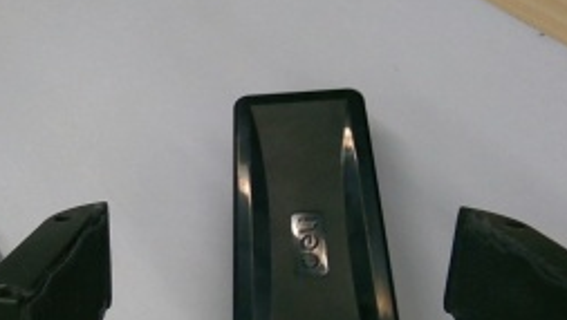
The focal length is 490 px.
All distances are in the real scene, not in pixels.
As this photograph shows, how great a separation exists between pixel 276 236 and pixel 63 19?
0.611 ft

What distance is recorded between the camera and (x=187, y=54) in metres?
0.243

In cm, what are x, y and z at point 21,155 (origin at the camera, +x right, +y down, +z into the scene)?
(-12.1, -0.2, 21.4)

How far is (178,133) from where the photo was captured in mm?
217

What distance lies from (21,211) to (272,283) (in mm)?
119

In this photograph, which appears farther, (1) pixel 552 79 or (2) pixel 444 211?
(1) pixel 552 79

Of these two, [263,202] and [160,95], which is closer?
[263,202]

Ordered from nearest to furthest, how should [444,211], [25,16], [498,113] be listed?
[444,211] → [498,113] → [25,16]

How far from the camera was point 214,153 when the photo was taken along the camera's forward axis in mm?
211

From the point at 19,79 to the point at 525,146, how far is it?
237 mm

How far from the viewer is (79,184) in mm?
204

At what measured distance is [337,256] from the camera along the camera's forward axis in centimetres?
15.6

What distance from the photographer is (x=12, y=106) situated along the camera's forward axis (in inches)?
9.05

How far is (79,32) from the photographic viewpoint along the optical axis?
0.255 m

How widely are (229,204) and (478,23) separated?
14.9cm

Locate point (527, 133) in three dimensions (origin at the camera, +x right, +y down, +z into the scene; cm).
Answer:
(10.0, -1.1, 21.3)

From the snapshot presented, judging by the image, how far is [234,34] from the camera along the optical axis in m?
0.249

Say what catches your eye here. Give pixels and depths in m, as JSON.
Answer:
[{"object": "black eraser", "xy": [321, 274], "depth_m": 0.153}]
